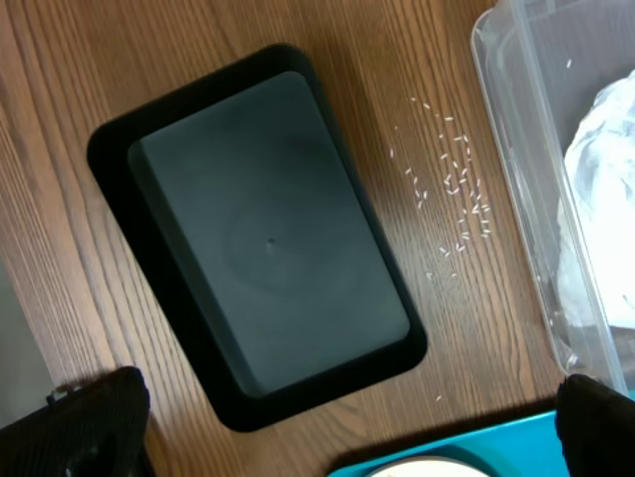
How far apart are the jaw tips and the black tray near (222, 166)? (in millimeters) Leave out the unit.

306

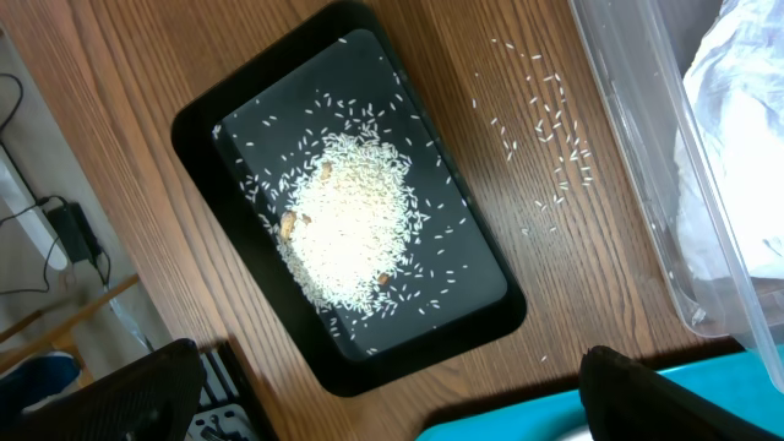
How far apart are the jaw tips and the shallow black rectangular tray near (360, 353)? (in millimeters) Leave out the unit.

291

